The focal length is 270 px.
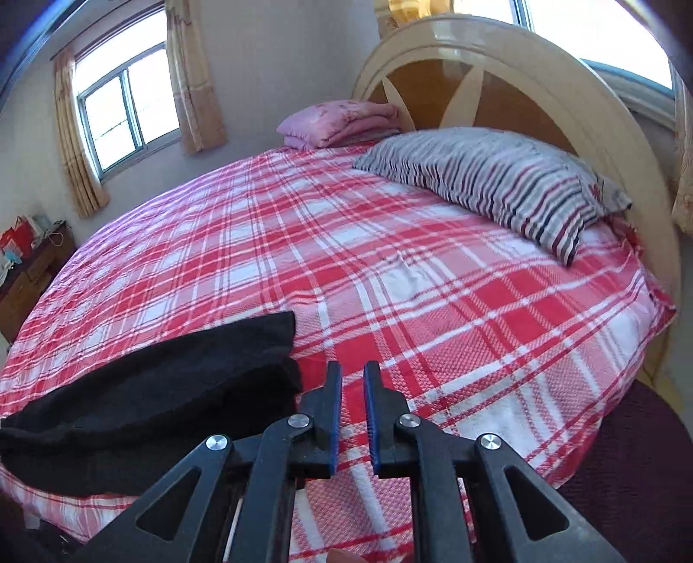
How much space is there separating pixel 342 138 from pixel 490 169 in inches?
30.41

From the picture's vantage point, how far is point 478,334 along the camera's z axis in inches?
6.87

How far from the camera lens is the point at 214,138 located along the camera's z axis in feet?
5.399

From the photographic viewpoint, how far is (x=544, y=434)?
111 millimetres

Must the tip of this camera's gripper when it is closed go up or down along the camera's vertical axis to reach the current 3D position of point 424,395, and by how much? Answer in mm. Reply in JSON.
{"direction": "down", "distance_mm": 22}

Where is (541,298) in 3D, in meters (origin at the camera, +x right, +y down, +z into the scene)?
(0.167, 0.000, 0.187)

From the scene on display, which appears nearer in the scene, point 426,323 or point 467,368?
point 467,368

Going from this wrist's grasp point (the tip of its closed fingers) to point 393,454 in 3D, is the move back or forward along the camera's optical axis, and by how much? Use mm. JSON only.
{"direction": "back", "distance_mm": 63}

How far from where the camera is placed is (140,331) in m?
0.308

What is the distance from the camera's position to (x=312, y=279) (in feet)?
0.973

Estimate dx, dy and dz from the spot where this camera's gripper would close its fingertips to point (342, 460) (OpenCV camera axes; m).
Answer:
(-0.004, 0.055, 0.000)

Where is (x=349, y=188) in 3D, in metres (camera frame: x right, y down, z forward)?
(0.002, -0.248, 0.565)

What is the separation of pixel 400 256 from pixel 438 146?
35.1 cm

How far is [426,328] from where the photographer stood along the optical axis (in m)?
0.195

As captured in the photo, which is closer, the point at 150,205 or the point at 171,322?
the point at 171,322

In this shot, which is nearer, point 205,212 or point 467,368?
point 467,368

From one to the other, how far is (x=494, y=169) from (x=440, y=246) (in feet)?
0.665

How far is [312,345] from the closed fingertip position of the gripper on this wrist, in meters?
0.088

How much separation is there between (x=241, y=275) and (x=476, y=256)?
0.312 metres

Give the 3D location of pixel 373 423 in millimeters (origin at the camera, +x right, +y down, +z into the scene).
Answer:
(8, 41, 79)

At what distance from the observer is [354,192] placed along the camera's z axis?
537 mm

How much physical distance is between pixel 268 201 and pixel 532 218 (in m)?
0.555

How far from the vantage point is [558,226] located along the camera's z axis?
0.805 feet

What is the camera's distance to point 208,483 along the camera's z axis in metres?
0.047

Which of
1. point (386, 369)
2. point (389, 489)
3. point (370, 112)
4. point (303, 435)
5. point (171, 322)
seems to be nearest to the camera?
point (303, 435)

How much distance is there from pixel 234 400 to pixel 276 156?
1.176m

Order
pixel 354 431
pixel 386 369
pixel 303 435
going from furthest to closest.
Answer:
pixel 386 369
pixel 354 431
pixel 303 435
